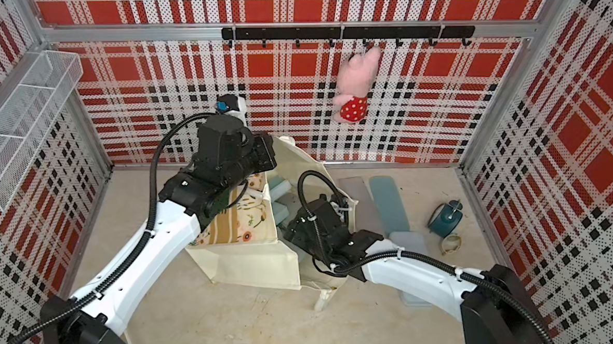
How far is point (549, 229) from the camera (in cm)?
91.3
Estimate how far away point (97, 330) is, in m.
0.424
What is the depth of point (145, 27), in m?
0.918
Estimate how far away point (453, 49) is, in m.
0.979
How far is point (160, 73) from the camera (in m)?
1.029
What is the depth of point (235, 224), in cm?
81.9
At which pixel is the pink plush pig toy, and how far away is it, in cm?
(357, 74), 93.6 cm
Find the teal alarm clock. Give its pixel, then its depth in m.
(447, 218), 0.995 m
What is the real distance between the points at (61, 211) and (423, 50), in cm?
104.9
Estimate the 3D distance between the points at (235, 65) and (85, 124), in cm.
47.4
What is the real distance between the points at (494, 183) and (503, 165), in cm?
7.0
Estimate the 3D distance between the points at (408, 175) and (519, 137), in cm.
30.6
